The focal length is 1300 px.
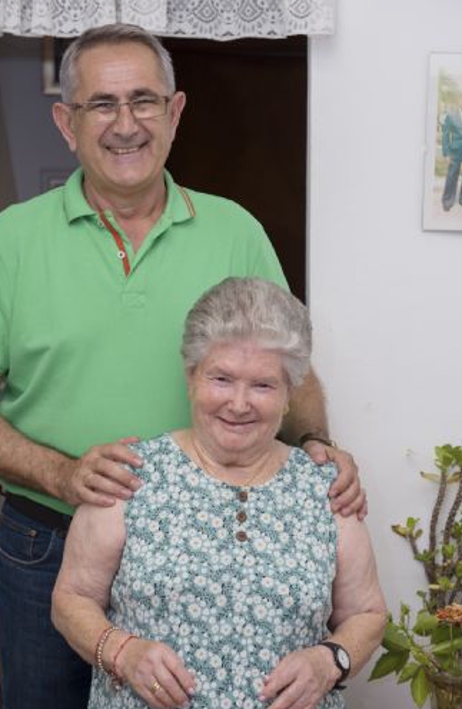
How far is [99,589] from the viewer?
2.06m

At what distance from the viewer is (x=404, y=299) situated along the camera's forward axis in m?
2.84

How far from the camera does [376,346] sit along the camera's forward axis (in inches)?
112

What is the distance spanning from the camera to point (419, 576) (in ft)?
9.52

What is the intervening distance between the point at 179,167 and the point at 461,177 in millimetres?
2099

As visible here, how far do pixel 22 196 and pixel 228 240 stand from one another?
2.17 m

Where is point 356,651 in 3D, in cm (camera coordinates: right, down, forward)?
(20, 47, 207)

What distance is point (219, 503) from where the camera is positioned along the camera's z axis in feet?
6.66

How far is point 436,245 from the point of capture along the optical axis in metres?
2.83

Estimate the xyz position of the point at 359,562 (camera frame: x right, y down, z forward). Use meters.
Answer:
(0.21, 0.34, 2.11)

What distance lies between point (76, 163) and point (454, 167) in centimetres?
198

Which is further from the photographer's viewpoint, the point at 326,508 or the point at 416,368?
the point at 416,368

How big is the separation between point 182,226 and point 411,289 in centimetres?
67

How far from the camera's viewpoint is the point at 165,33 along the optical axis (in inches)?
107

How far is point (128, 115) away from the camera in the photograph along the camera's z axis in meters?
2.27

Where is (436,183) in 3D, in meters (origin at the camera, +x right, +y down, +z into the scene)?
(0.44, -0.36, 2.79)

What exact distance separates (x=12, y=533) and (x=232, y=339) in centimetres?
69

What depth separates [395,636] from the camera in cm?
257

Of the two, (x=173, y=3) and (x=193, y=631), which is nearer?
(x=193, y=631)

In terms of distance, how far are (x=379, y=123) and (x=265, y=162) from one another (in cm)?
203
